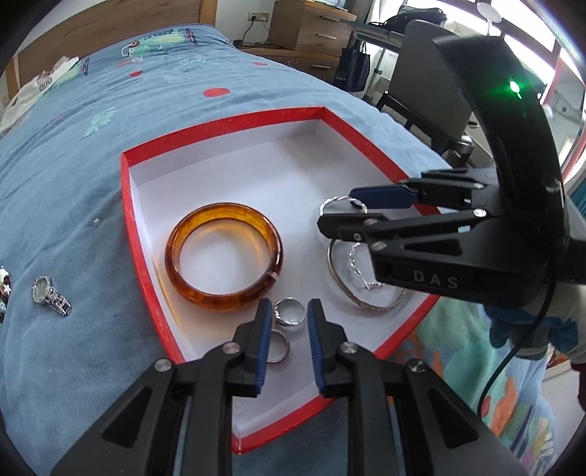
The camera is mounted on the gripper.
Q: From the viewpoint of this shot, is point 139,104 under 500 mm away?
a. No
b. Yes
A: b
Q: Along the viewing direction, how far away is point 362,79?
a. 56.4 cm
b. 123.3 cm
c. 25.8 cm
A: b
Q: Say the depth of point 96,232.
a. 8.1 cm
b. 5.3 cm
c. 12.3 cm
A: c
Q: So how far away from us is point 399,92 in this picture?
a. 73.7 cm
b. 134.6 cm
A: a
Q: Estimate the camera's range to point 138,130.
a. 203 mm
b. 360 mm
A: a
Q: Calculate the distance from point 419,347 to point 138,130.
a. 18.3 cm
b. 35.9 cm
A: b
